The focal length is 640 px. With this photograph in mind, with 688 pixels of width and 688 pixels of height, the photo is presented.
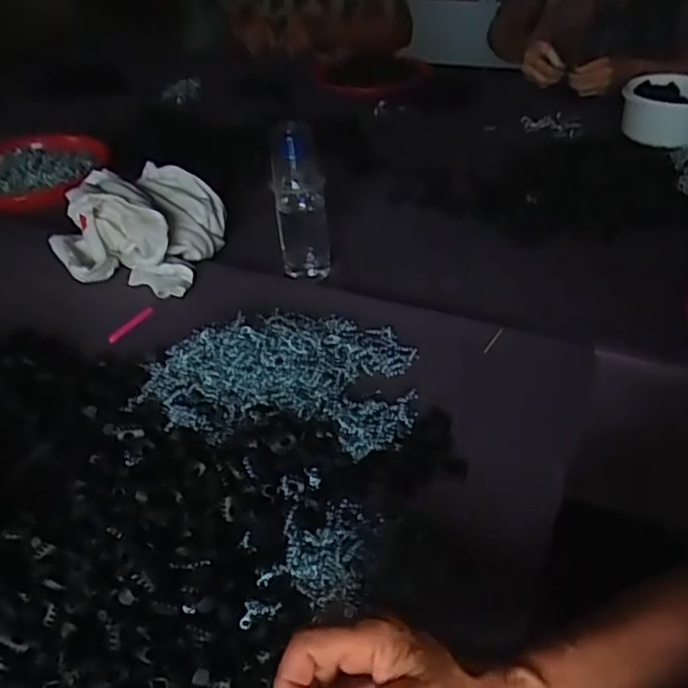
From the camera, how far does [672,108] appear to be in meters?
0.978

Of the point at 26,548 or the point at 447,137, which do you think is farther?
the point at 447,137

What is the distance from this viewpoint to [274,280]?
0.783 m

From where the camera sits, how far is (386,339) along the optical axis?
68.2 cm

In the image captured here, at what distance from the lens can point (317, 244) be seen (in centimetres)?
83.4

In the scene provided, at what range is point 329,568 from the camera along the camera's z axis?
45.9 centimetres

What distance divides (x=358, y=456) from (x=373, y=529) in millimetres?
78

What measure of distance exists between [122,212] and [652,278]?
676 millimetres

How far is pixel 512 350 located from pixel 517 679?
0.386 meters

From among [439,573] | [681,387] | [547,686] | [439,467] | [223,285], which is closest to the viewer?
[547,686]

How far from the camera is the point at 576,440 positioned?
0.640 meters

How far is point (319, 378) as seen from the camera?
0.619 meters

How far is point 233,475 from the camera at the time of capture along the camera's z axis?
1.657 ft

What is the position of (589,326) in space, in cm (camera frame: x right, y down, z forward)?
(34.6, -2.5, 89.2)

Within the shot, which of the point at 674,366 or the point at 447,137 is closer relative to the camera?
the point at 674,366

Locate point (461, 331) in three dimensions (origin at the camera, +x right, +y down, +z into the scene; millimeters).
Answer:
(131, -13, 710)

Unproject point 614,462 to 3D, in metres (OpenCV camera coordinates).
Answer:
(0.279, 0.122, 0.645)

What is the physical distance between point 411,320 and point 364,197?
0.922 feet

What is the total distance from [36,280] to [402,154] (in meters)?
0.715

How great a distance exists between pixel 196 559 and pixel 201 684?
0.092 m

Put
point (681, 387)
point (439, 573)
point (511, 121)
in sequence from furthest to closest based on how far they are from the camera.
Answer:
point (511, 121), point (681, 387), point (439, 573)

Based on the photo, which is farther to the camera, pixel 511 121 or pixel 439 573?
pixel 511 121

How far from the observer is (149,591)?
424 millimetres
